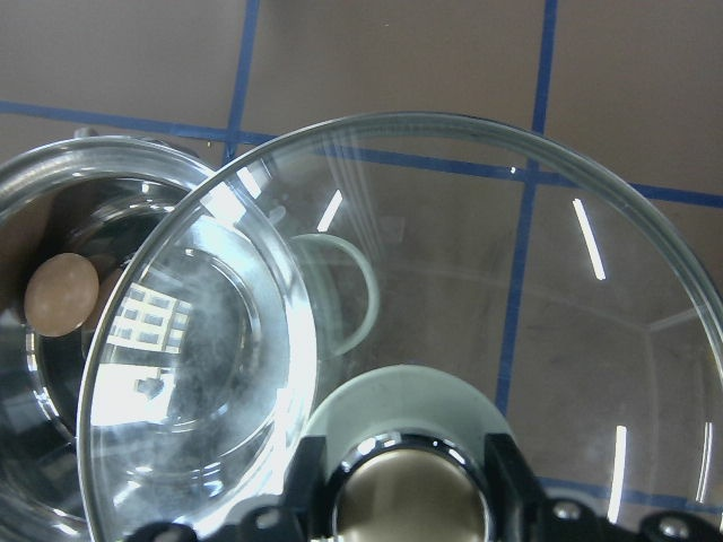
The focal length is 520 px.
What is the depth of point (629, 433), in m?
0.40
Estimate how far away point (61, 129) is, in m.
0.43
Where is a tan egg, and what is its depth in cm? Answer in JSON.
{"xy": [61, 294], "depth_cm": 35.3}
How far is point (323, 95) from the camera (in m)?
0.42
